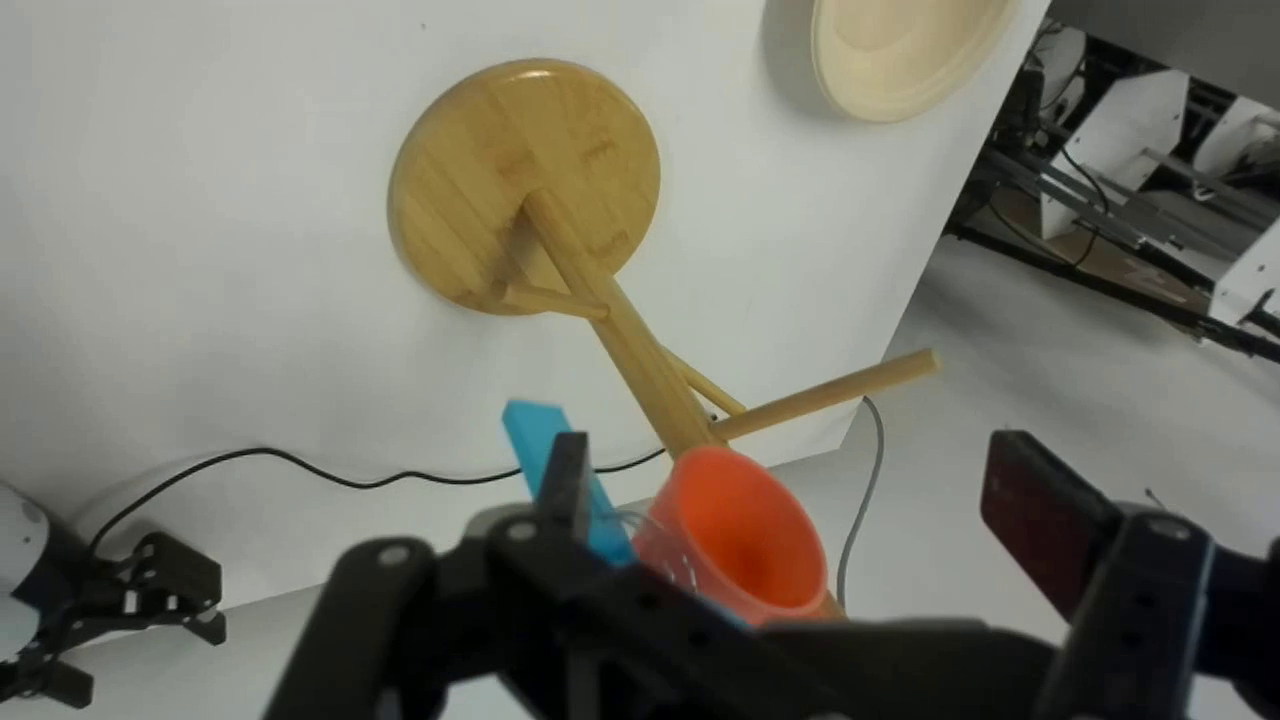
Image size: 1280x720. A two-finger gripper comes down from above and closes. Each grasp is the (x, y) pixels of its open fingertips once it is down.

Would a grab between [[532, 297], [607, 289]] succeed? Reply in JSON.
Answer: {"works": false, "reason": "misses"}

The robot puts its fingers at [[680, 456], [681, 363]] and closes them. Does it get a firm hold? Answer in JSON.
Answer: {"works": true}

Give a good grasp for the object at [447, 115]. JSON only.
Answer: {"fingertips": [[714, 397], [830, 366]]}

